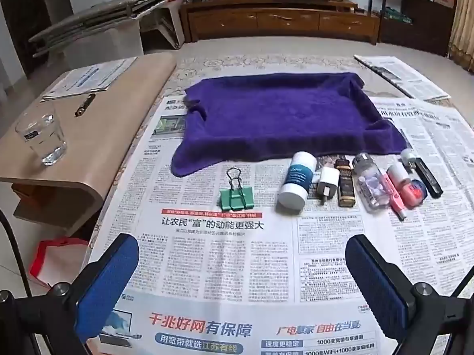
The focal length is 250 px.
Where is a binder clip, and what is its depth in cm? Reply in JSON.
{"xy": [234, 199], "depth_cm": 31.6}
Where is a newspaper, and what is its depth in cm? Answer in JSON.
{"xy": [241, 308], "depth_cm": 23.0}
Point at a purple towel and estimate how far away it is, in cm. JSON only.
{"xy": [247, 117], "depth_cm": 44.6}
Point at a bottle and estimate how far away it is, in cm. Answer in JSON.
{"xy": [370, 183], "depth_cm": 30.8}
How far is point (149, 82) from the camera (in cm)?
52.6
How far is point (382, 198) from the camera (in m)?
0.30
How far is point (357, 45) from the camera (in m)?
1.89
